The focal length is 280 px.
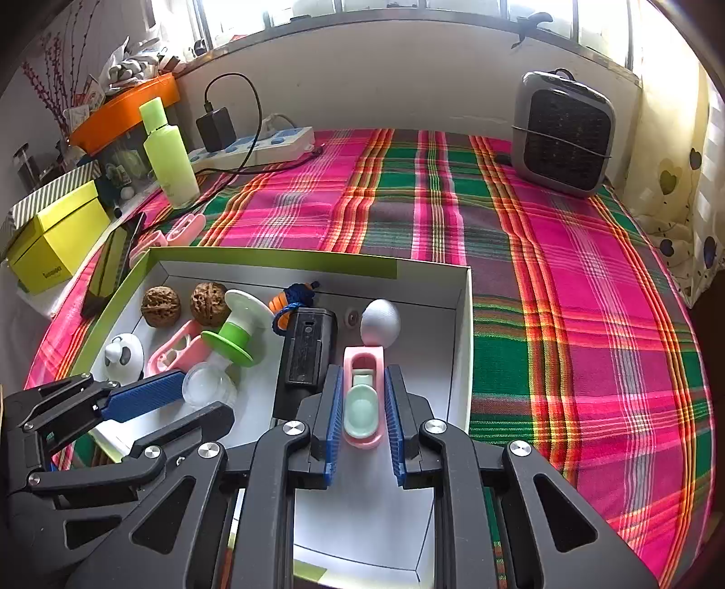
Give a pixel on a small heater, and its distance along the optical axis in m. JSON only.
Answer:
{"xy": [564, 132], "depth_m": 0.182}

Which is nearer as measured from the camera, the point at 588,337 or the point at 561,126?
the point at 588,337

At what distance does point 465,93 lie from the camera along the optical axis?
1.129 ft

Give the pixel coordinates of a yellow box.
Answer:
(55,245)

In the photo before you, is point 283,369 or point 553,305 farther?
point 553,305

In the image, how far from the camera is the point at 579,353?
0.128 metres

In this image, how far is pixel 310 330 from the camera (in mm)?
134

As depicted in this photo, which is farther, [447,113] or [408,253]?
[447,113]

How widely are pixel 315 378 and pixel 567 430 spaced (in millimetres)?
130

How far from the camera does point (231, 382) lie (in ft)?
0.452

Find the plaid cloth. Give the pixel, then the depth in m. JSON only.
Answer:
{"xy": [567, 295], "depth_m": 0.154}

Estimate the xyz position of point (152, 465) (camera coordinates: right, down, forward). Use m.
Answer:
(-0.073, 0.057, 0.065)

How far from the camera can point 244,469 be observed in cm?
6.4

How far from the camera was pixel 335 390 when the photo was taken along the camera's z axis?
9.9 centimetres

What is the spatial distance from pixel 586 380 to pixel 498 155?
0.296m

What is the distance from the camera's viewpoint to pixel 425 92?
36.2cm

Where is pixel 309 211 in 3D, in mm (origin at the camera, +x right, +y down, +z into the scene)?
(-44, -81, 232)

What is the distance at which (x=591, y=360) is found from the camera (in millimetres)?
124

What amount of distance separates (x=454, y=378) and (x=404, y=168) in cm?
23.6

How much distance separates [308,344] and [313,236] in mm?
110
